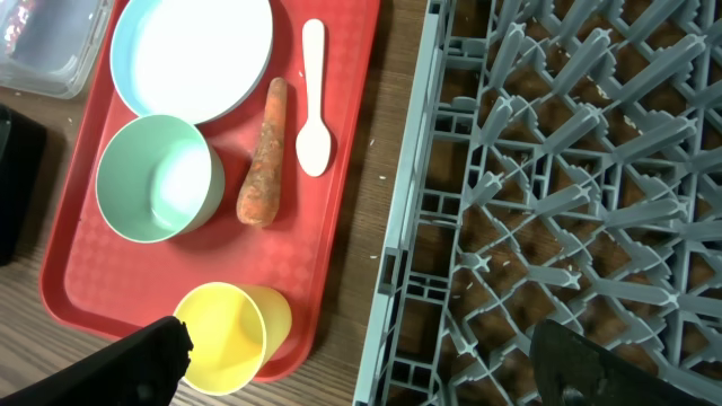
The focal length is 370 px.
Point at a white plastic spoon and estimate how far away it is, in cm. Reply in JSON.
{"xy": [314, 135], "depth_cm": 34.8}
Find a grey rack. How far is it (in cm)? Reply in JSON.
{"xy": [666, 159], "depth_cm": 29.0}
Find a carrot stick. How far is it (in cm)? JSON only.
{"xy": [260, 196], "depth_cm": 31.8}
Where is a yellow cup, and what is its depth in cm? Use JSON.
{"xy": [234, 316], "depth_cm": 30.6}
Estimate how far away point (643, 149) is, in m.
0.267
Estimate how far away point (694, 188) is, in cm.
27.8
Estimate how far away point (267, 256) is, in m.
0.345
